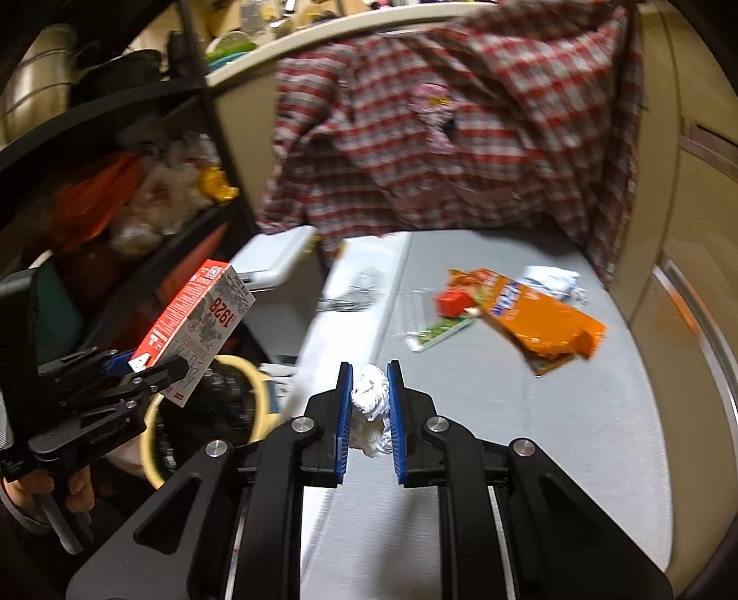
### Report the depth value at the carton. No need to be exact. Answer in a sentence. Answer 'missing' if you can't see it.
The image puts the carton at a depth of 19 cm.

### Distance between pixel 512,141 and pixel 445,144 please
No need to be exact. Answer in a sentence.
Between pixel 512,141 and pixel 445,144, the distance is 15 cm.

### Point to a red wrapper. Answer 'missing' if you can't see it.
452,300

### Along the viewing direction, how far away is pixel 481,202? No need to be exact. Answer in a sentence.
The z-distance from the camera to pixel 481,202 is 50 cm.

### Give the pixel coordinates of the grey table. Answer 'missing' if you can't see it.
576,431

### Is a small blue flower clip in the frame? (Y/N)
N.

